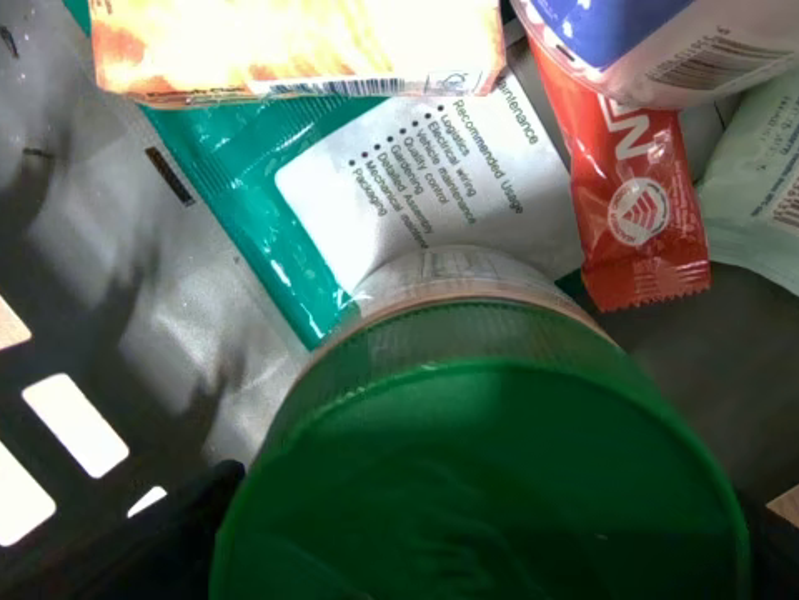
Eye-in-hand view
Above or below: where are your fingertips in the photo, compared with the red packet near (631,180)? below
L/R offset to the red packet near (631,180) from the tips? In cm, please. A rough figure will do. right: 4 cm
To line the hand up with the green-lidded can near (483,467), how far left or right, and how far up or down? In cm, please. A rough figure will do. right: 0 cm, up: 3 cm
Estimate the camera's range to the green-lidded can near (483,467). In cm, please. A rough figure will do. 6 cm
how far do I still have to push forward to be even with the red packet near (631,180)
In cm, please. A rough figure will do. 5 cm
